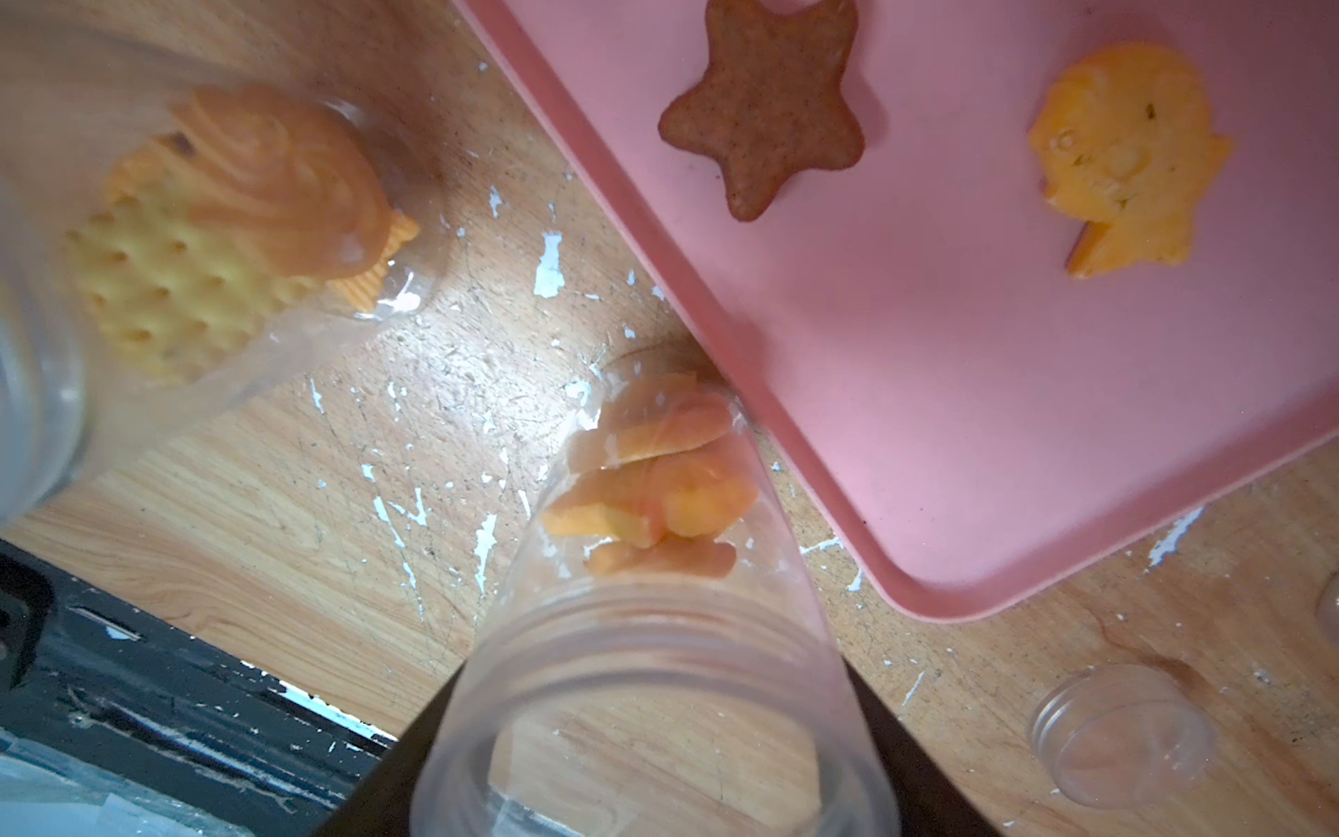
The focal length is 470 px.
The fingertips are 3.4 inches off the table.
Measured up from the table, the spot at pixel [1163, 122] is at 0.6 inches.
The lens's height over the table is 6.2 inches.
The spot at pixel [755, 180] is 0.8 inches above the table.
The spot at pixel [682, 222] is 0.0 inches above the table.
